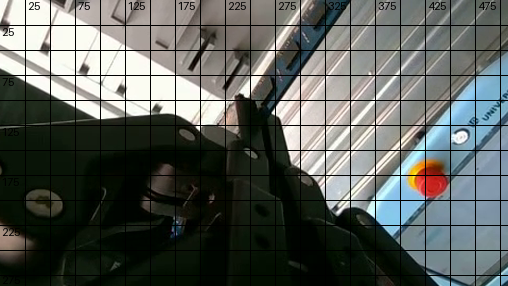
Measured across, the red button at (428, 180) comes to 33 mm.
